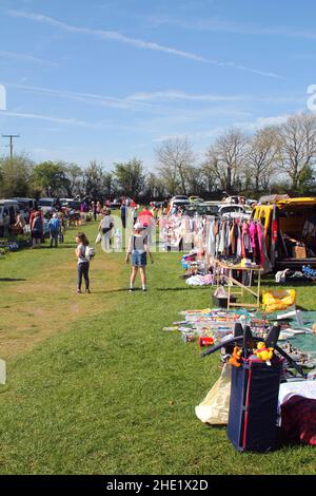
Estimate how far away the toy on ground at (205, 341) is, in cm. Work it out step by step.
Endpoints: (198, 341), (214, 341)
Real size ~ 24.2 cm
Size in the image = 214 - 198 = 16 px
Focal length ~ 540 px
Depth = focal length * real size / size in the image = 540 * 24.2 / 16 = 816.8 cm
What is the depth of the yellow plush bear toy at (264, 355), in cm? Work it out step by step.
Endpoints: (254, 349), (272, 359)
Real size ~ 17.9 cm
Size in the image = sqrt((272 - 254)**2 + (359 - 349)**2) = 21 px
Depth = focal length * real size / size in the image = 540 * 17.9 / 21 = 460.3 cm
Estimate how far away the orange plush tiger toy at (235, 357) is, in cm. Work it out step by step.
Endpoints: (238, 346), (232, 366)
Real size ~ 18.6 cm
Size in the image = sqrt((238 - 232)**2 + (366 - 346)**2) = 21 px
Depth = focal length * real size / size in the image = 540 * 18.6 / 21 = 478.3 cm
